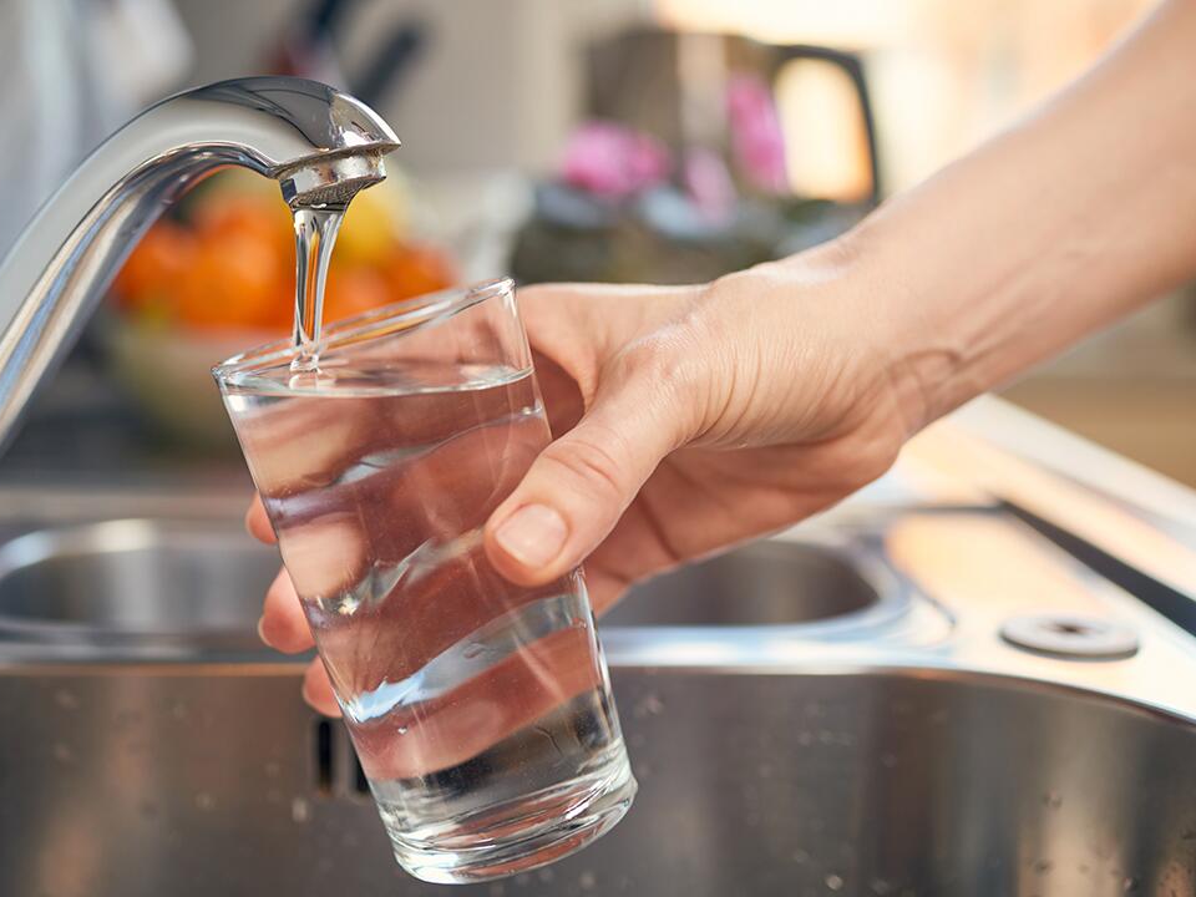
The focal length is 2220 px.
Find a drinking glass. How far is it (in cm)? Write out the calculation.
Position in the image: (429, 586)
Endpoints: (353, 318), (525, 868)
Size in the image = √((525 - 353)² + (868 - 318)²) = 576 px
Actual size ≈ 13.5 cm
Distance from the camera = focal length × actual size / size in the image = 2220 × 13.5 / 576 = 52.0 cm
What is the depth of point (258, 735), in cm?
63.9
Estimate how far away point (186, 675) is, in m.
0.636
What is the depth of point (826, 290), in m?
0.624
